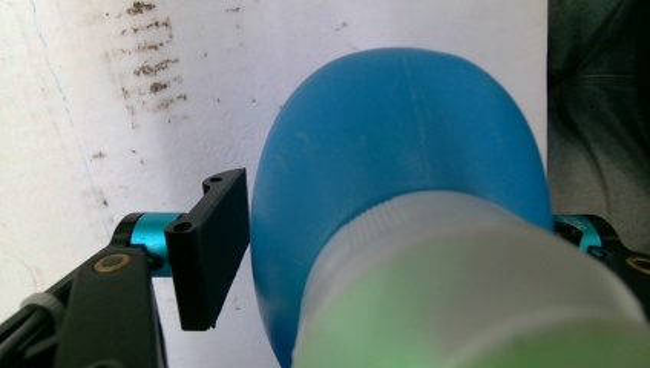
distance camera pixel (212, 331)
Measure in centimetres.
23.7

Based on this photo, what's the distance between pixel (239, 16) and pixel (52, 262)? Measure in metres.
0.209

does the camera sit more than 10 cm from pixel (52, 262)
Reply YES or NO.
YES.

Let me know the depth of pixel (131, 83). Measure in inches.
8.0

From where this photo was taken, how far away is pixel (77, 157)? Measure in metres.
0.212

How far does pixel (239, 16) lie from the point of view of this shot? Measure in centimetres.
19.5

